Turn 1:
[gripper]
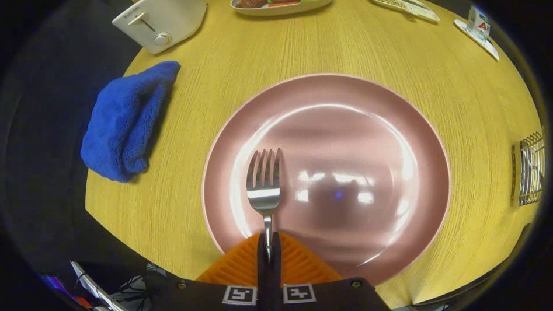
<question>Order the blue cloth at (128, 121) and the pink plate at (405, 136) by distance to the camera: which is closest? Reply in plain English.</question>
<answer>The pink plate, I think.</answer>
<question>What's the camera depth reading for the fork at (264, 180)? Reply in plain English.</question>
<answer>It's about 5.7 inches away.</answer>
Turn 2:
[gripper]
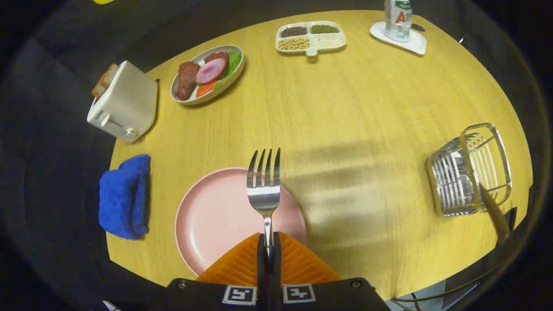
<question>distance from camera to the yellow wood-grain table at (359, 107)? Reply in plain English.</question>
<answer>10.8 inches, roughly.</answer>
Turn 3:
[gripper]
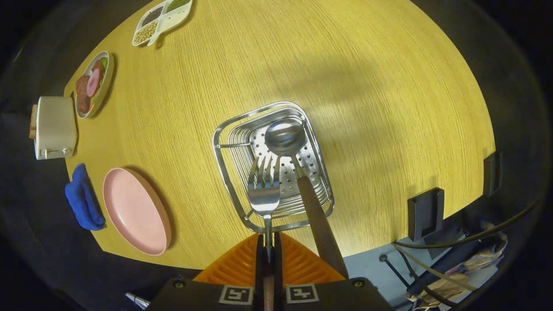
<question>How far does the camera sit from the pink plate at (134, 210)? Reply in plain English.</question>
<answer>11.1 inches or so.</answer>
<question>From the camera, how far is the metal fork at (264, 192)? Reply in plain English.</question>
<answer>About 5.5 inches from the camera.</answer>
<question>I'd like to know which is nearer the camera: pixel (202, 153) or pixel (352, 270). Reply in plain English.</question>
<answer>Pretty sure it's pixel (202, 153).</answer>
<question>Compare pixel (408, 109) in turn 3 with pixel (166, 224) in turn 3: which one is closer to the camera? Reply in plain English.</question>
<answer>I'd say pixel (408, 109) in turn 3.</answer>
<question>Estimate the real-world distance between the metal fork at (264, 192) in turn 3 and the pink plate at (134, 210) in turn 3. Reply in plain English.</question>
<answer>Roughly 12.8 inches in a straight line.</answer>
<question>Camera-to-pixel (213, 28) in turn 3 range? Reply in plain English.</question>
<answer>Depth: 9.3 inches.</answer>
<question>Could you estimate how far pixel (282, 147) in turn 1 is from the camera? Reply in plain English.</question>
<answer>Maybe 6.4 inches.</answer>
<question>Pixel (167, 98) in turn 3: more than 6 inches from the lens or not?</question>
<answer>Yes</answer>
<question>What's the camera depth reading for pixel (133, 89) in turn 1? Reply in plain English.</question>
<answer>Maybe 6.3 inches.</answer>
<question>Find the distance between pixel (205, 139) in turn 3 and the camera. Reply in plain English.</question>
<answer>I'd say 9.9 inches.</answer>
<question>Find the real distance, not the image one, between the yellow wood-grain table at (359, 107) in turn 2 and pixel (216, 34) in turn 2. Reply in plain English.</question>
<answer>Best guess: 22.0 inches.</answer>
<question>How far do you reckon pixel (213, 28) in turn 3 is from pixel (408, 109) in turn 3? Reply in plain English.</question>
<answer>approx 13.5 inches</answer>
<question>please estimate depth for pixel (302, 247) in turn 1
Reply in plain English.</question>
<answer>About 4.4 inches from the camera.</answer>
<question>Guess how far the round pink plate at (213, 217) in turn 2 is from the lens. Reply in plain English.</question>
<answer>I'd estimate 10.1 inches.</answer>
